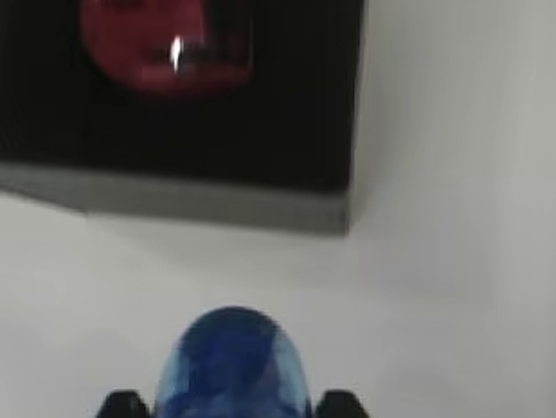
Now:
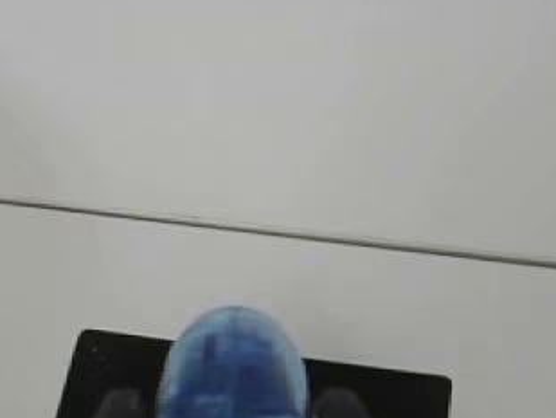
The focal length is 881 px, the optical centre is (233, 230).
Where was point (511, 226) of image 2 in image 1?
out of view
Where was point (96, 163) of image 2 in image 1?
out of view
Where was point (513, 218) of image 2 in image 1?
out of view
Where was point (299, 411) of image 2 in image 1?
on the gripper
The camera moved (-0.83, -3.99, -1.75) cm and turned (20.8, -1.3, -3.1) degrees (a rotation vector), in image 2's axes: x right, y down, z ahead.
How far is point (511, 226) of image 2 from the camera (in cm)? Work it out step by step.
In image 1: out of view, so can't triangulate
Estimated depth ~ 28.3 cm
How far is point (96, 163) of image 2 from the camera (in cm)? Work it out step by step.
In image 1: out of view, so can't triangulate
Estimated depth ~ 31.7 cm
